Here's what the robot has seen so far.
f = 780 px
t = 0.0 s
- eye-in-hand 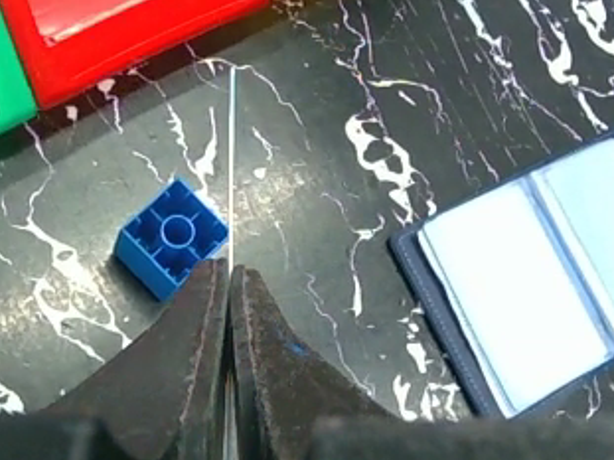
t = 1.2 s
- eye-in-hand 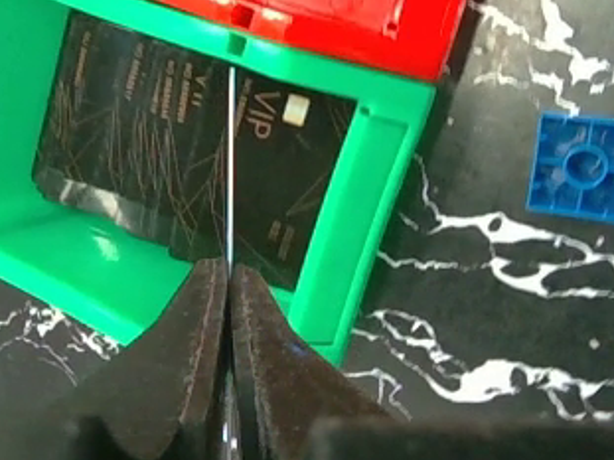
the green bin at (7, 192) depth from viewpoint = 13.5 inches.
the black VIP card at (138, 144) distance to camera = 13.2 inches.
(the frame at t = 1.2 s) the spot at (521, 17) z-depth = 11.5 inches.
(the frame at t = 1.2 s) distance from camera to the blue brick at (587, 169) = 10.1 inches.
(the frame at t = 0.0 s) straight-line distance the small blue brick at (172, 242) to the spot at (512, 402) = 6.8 inches.
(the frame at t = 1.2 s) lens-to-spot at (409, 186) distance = 12.5 inches.
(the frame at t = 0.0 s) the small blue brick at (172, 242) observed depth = 12.2 inches.
